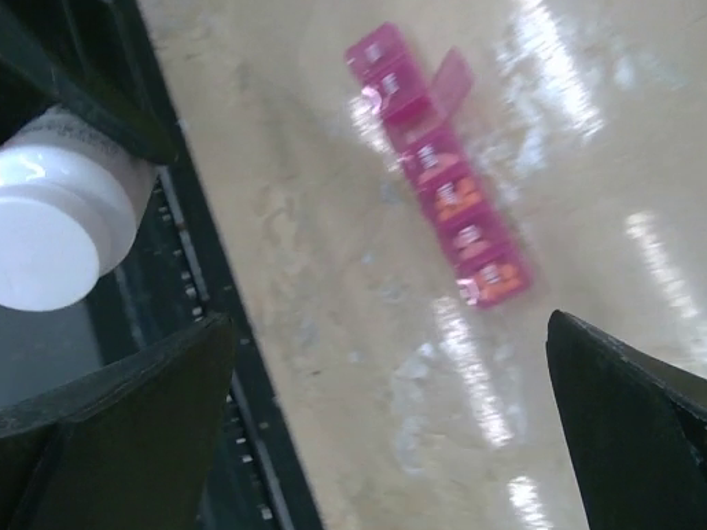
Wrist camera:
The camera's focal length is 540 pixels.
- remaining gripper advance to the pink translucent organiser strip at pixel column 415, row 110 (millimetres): 227
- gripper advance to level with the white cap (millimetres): 20
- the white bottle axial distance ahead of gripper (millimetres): 28
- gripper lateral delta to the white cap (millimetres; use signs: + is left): 104
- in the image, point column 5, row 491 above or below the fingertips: below
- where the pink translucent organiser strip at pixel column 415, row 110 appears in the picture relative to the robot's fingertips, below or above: above
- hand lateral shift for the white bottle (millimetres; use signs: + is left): 95
